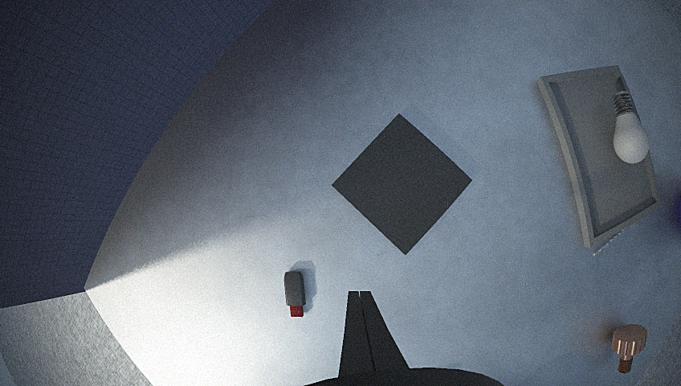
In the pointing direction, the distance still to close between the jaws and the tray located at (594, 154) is 9.4 cm.
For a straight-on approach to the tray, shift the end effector 26.9 cm right and 8.4 cm up.
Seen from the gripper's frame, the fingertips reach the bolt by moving 30.7 cm right, 11.6 cm down and 1.4 cm forward.
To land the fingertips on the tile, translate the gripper 4.6 cm right, 4.8 cm up and 11.3 cm forward.
